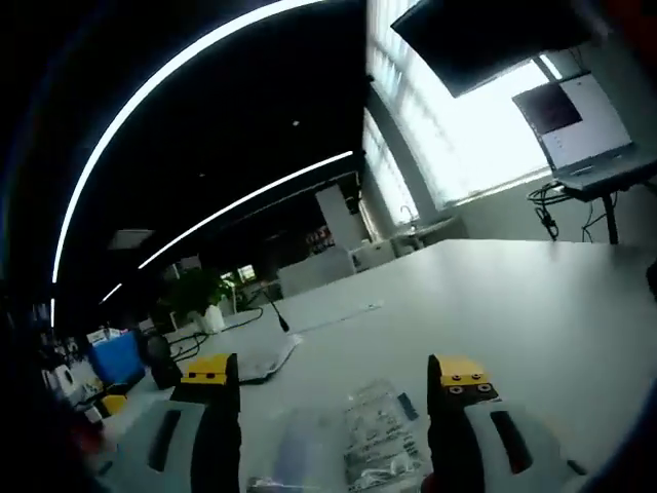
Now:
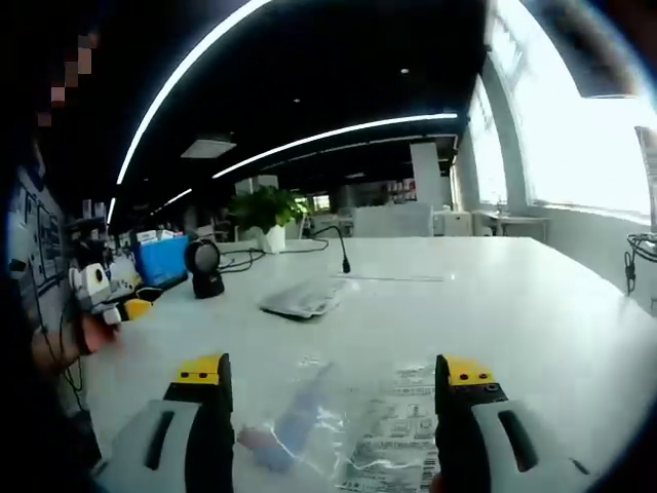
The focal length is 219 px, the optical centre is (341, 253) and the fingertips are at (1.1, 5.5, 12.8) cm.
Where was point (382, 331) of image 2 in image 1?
[333, 366]
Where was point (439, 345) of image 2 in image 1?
[391, 359]
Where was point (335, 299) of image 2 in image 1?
[283, 355]
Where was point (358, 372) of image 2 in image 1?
[323, 406]
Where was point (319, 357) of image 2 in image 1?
[286, 407]
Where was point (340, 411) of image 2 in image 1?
[319, 442]
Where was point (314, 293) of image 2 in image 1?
[263, 355]
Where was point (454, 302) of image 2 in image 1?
[393, 320]
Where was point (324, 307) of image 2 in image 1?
[276, 364]
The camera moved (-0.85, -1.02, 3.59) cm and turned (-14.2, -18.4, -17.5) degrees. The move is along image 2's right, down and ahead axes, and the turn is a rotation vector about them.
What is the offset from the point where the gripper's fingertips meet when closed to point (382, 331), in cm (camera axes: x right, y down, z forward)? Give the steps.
In image 1: (333, 366)
Lens distortion: too large to triangulate
Depth ≈ 27.6 cm
Right of the camera ≈ 5.4 cm
Down from the camera ≈ 10.4 cm
From the fingertips = (right, down, depth) - fingertips = (5.4, 10.4, 27.6) - (1.1, 5.5, 12.8) = (4.3, 4.9, 14.8) cm
Would closing now pinch that exact spot? no
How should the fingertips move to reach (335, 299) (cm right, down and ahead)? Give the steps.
In image 1: (283, 355)
Lens distortion: too large to triangulate
Depth ≈ 36.2 cm
Right of the camera = (x - centre x) * depth / focal length = (335 - 341) * 36.2 / 219 = -1.0 cm
Down from the camera = (y - centre y) * depth / focal length = (299 - 253) * 36.2 / 219 = 7.6 cm
From the fingertips = (right, down, depth) - fingertips = (-1.0, 7.6, 36.2) - (1.1, 5.5, 12.8) = (-2.1, 2.1, 23.4) cm
Would closing now pinch that exact spot? no
